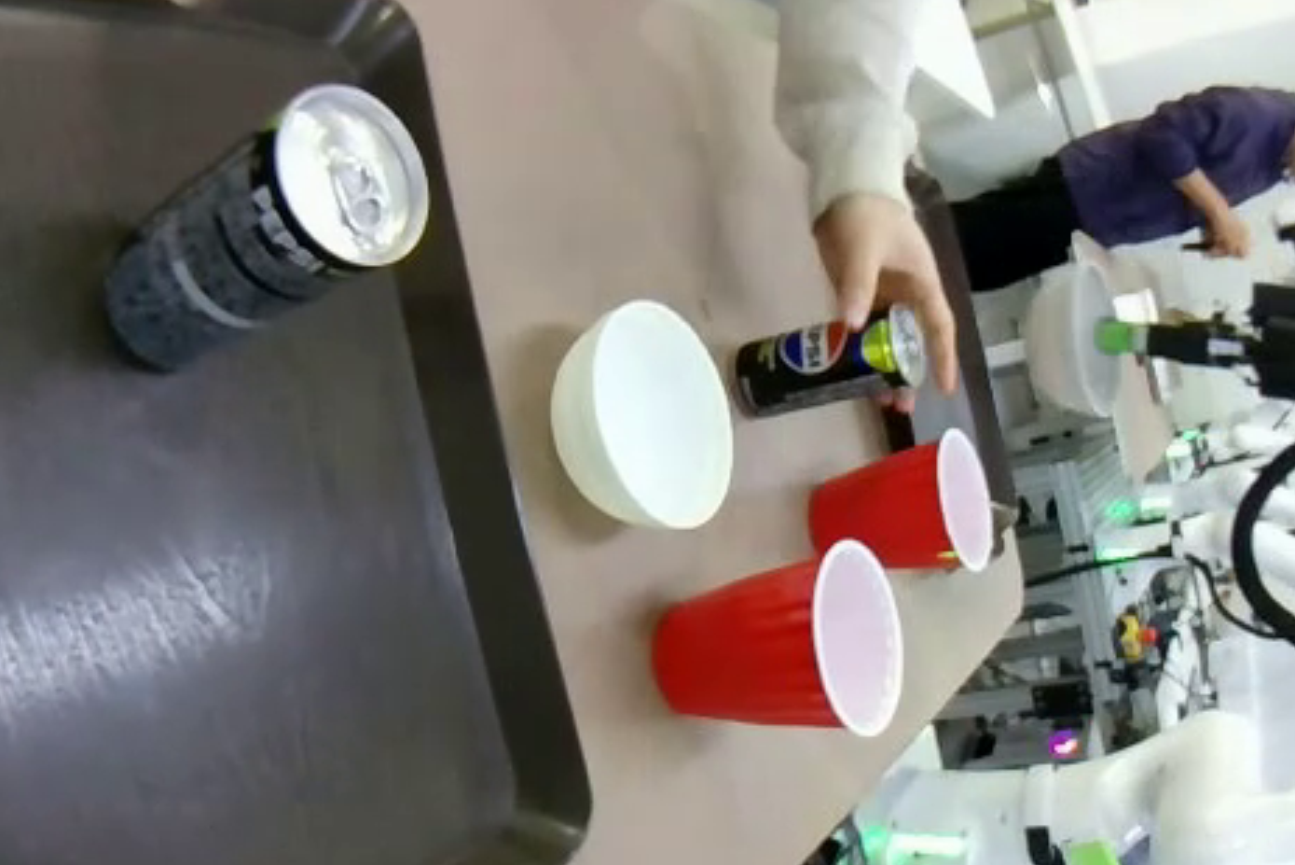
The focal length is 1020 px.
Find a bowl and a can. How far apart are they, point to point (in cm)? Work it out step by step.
Bowl: at (644, 412), depth ≈ 47.9 cm
Can: at (267, 222), depth ≈ 23.0 cm
Gap across the image ≈ 7.9 cm
Depth gap = 47.9 − 23.0 = 24.9 cm
Straight-line distance = √(gap across the image² + depth gap²) = √(7.9² + 24.9²) = 26.1 cm
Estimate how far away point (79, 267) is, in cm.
27.7
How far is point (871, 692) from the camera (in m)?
0.51
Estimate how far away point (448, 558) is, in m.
0.41
